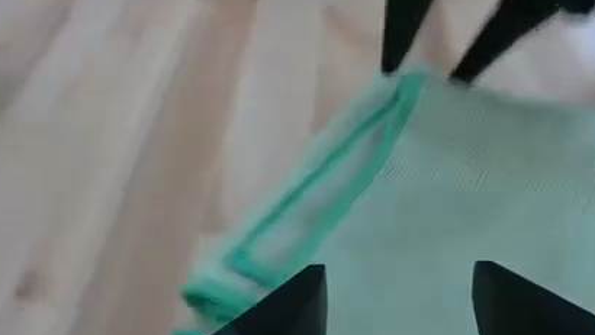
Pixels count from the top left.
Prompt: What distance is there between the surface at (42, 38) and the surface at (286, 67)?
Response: I get 5.7 inches.

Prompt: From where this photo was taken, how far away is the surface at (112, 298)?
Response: I'd say 7.1 inches.

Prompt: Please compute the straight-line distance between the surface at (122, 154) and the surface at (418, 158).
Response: Straight line: 5.7 inches.

